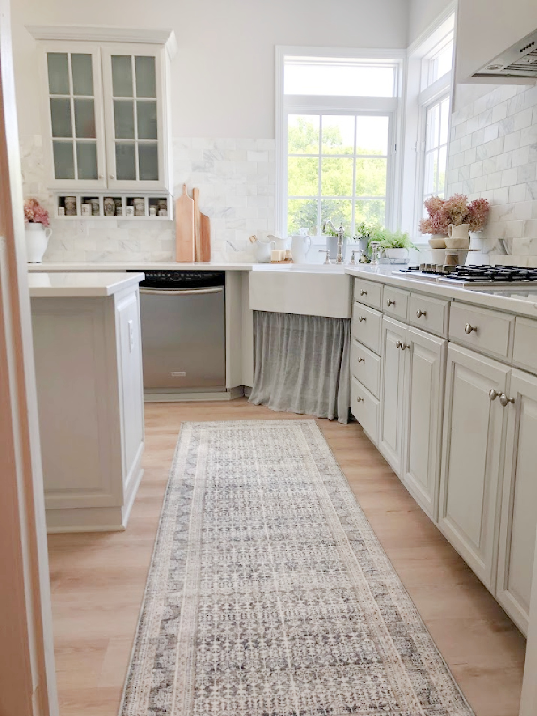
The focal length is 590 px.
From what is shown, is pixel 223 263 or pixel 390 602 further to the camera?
pixel 223 263

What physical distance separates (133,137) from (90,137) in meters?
0.28

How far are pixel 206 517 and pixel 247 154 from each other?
288 cm

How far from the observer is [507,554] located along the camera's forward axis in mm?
1393

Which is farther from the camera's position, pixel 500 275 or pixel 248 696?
pixel 500 275

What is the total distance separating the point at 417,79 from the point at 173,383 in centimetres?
273

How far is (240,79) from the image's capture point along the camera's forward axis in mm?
4117

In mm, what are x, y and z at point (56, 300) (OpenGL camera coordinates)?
(-687, 184, -1894)

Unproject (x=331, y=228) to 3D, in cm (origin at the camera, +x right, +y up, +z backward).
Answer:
(43, 90, -405)

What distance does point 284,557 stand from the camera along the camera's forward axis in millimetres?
1899

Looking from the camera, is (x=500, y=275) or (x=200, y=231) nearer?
(x=500, y=275)

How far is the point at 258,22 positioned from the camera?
4.07 metres

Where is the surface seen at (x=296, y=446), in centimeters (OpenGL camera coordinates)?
(14, -45, -296)

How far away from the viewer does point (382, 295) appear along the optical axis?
2562mm

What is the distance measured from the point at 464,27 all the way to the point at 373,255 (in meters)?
1.53

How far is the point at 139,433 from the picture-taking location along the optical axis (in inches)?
99.0

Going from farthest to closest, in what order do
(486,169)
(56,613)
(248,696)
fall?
(486,169) → (56,613) → (248,696)

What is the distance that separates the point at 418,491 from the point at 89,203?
3.10m

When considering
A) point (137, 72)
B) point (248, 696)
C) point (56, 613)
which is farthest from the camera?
point (137, 72)

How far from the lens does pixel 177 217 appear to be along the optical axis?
4.15 m

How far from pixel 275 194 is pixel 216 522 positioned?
2.80 meters

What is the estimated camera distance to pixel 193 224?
416cm

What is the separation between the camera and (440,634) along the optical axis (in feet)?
4.99
